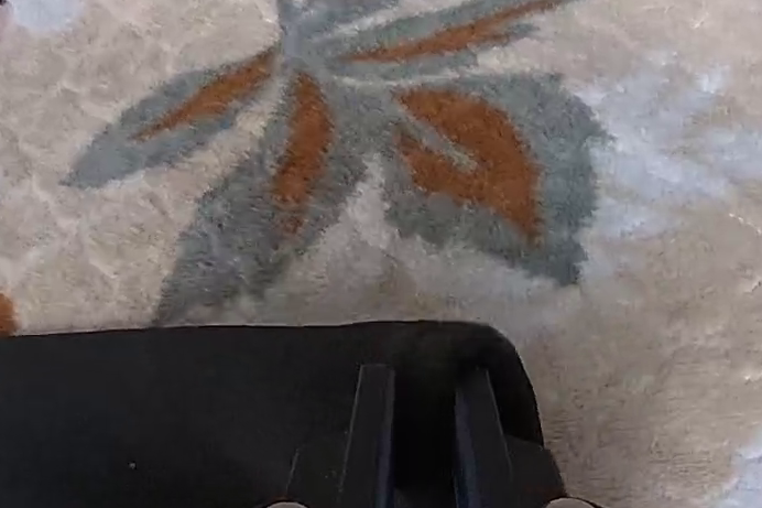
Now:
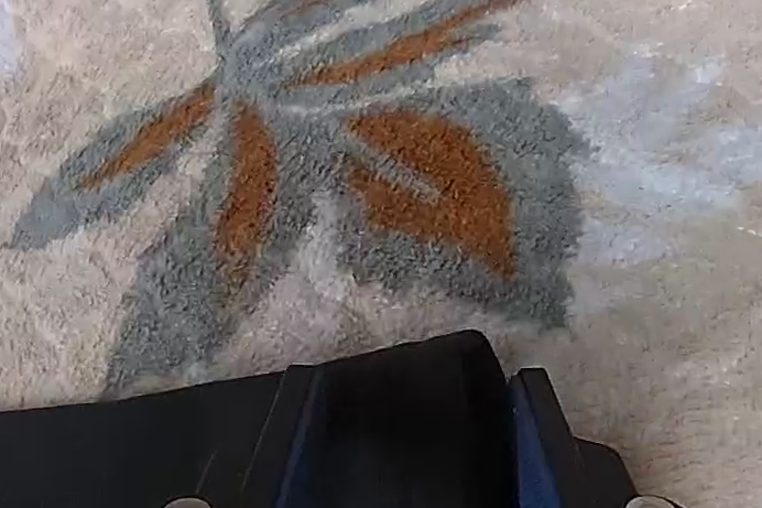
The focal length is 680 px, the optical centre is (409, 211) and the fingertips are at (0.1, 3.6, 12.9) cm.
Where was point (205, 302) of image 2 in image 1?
[259, 243]
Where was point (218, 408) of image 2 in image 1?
[281, 356]
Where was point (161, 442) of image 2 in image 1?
[217, 379]
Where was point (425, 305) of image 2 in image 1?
[458, 258]
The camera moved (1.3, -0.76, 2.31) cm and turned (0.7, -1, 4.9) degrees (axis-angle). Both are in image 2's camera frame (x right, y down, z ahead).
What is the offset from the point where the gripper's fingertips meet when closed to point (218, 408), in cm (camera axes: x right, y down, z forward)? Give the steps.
In image 1: (281, 356)
Lens distortion: too large to triangulate
Depth ~ 14.0 cm
Right of the camera ~ -4.2 cm
Down from the camera ~ 4.3 cm
Offset = (right, down, depth) - fingertips = (-4.2, 4.3, 14.0) - (0.1, 3.6, 12.9) = (-4.3, 0.7, 1.1) cm
Between the fingers? maybe
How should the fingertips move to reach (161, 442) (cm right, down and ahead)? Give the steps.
In image 1: (217, 379)
Lens distortion: too large to triangulate
Depth ~ 14.0 cm
Right of the camera ~ -5.6 cm
Down from the camera ~ 5.2 cm
Offset = (right, down, depth) - fingertips = (-5.6, 5.2, 14.0) - (0.1, 3.6, 12.9) = (-5.7, 1.6, 1.1) cm
Between the fingers? no
